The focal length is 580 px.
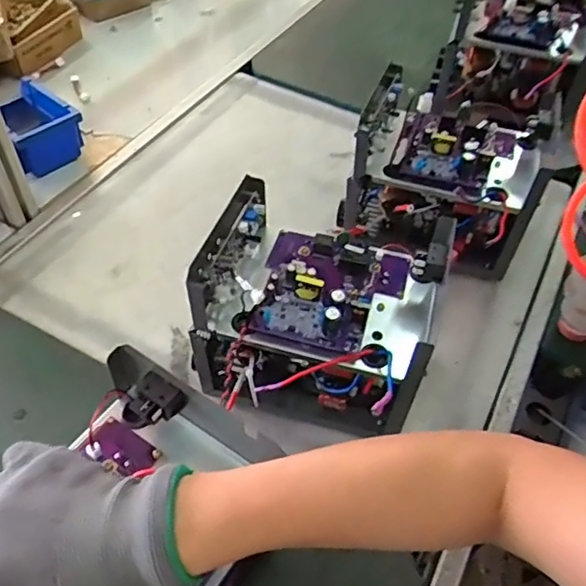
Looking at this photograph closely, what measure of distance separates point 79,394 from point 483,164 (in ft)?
1.63

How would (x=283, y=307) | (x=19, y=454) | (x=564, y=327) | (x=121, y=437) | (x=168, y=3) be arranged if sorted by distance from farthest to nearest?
(x=168, y=3)
(x=564, y=327)
(x=283, y=307)
(x=121, y=437)
(x=19, y=454)

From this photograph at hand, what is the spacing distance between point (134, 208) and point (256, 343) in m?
0.37

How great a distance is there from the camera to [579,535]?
28.8 centimetres

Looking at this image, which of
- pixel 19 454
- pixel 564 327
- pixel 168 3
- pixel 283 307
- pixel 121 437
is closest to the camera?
pixel 19 454

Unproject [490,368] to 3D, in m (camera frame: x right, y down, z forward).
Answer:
(0.219, 0.084, 0.640)

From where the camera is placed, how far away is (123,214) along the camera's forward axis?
79.1cm

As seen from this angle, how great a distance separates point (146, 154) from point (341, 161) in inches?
11.63

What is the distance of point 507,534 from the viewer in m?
0.32

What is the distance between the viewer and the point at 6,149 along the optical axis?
69.7 cm

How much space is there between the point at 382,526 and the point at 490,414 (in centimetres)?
31.5

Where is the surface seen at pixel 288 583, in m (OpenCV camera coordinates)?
(-0.004, 0.245, 0.487)

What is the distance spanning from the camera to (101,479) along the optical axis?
326 mm

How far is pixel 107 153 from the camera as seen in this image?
0.86m

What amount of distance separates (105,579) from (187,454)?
0.17 metres

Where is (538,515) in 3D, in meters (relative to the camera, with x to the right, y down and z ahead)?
(0.128, 0.116, 0.300)

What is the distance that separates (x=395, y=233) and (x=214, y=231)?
295 mm

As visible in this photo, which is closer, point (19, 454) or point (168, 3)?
point (19, 454)

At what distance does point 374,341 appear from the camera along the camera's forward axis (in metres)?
0.52

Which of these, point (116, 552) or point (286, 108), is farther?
point (286, 108)

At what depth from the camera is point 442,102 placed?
91.1cm

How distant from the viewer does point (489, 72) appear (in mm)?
913
